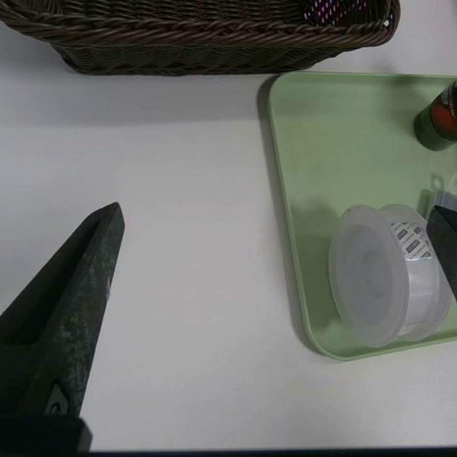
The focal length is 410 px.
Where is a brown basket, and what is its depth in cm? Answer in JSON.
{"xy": [115, 37], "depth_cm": 26.6}
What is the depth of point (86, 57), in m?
0.315
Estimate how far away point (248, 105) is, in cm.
38.8
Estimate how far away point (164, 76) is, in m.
0.375
